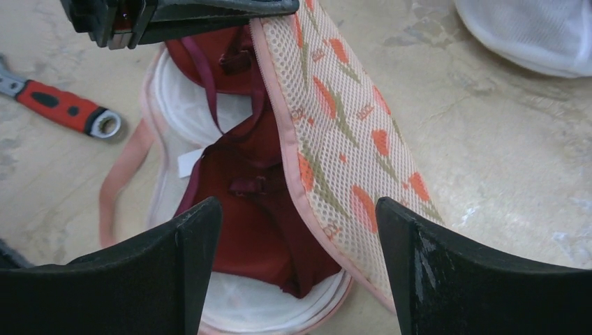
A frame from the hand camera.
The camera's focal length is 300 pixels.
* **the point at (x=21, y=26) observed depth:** 14.8 inches.
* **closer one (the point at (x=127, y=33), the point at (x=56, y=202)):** The point at (x=127, y=33).
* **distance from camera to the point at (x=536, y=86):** 11.3 inches.
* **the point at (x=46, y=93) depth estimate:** 12.7 inches.
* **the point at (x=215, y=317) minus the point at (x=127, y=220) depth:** -2.6 inches.
